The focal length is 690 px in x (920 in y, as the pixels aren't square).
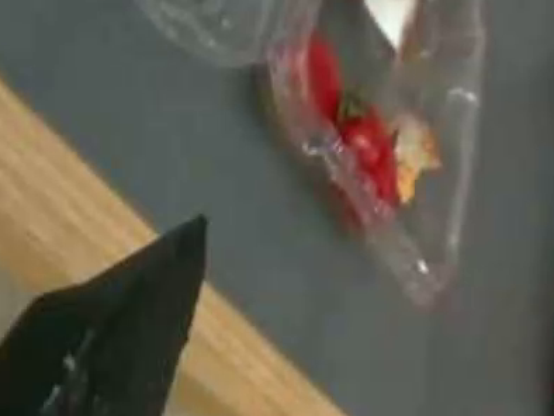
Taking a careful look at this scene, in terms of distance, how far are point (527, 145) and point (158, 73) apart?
269mm

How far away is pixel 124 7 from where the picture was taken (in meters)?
0.192

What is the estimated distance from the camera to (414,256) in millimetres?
230

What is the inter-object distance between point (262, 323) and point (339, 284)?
0.041 m

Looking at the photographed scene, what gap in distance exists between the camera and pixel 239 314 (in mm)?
209

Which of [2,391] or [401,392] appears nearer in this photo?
[2,391]

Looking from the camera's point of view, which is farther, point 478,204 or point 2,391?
point 478,204

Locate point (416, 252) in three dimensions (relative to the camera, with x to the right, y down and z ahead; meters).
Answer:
(0.048, 0.011, 0.231)

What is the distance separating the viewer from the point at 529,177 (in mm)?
394

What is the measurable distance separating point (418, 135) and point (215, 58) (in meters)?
0.091

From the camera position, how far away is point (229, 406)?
0.665 ft

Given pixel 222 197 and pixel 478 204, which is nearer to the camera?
pixel 222 197

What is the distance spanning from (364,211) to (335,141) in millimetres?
21

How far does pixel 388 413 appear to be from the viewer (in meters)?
0.260

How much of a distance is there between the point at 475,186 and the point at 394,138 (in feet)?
0.329

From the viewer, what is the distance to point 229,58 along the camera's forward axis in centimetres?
20.1

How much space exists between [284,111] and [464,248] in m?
0.150

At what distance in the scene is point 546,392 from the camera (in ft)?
1.252

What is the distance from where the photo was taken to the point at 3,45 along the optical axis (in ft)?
0.546

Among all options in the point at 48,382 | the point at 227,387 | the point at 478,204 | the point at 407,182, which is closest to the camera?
the point at 48,382

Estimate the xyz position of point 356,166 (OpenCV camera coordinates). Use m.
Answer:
(0.025, -0.010, 0.216)

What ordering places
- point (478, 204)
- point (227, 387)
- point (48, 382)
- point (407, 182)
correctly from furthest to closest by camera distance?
point (478, 204), point (407, 182), point (227, 387), point (48, 382)

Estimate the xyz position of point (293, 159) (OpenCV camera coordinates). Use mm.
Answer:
(6, -12, 234)
